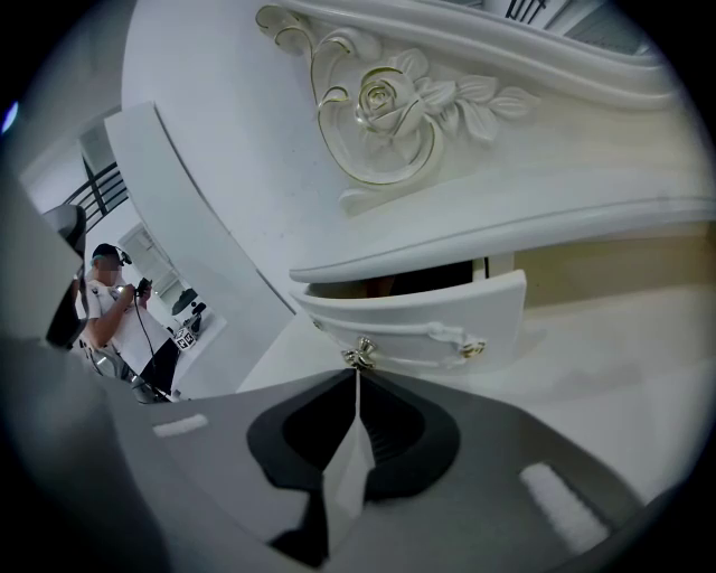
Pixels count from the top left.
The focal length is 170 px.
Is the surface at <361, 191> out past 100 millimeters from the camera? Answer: yes
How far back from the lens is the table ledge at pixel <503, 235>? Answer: ~52 millimeters
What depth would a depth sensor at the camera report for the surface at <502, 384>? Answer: ~80 millimeters
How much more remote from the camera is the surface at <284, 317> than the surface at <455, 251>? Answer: ~716 millimeters
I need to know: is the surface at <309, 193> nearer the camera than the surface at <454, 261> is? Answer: no
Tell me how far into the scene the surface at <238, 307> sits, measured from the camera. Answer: ~615 millimeters
